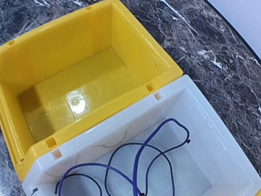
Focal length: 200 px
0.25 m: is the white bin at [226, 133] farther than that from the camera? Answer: No
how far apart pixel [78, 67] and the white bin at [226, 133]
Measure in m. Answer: 0.190 m
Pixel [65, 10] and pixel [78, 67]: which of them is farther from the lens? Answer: Pixel [65, 10]
